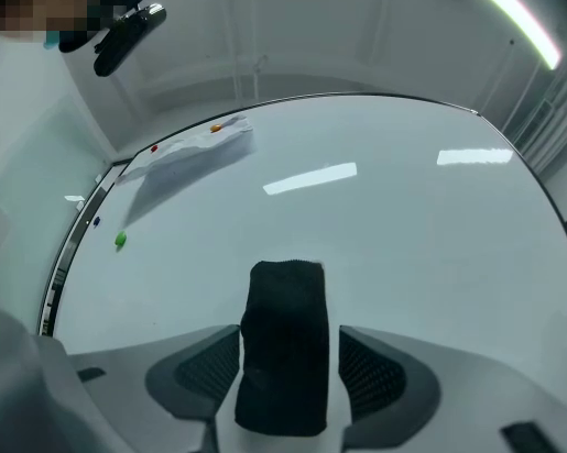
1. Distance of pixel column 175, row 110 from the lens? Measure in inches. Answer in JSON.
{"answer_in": 67.1}
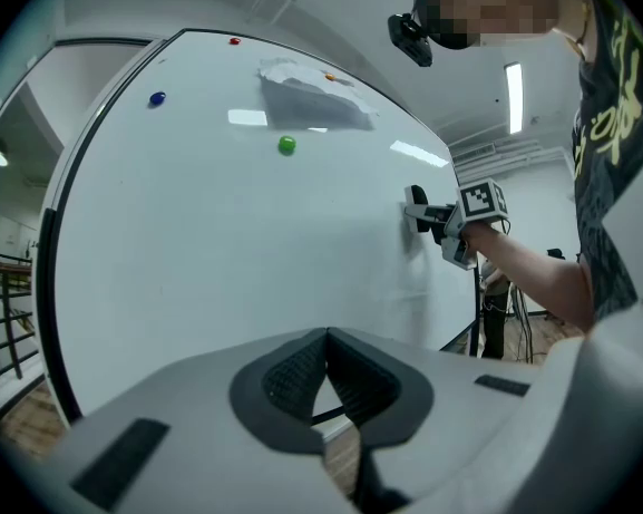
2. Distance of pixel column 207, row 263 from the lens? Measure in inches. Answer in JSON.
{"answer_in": 7.4}
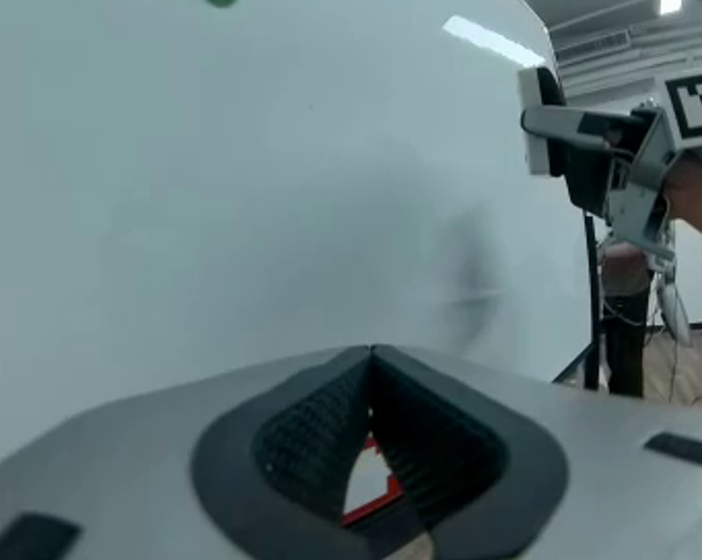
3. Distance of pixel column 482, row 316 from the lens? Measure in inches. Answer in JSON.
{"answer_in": 14.4}
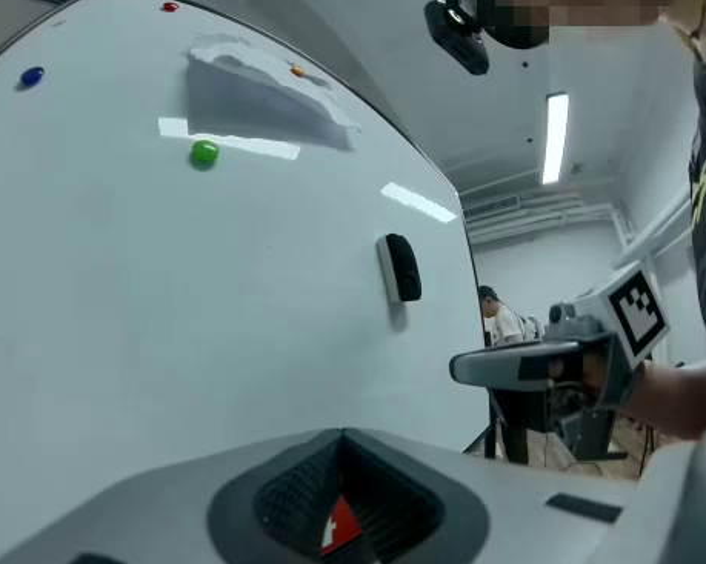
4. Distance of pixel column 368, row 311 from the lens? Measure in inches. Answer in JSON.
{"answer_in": 12.8}
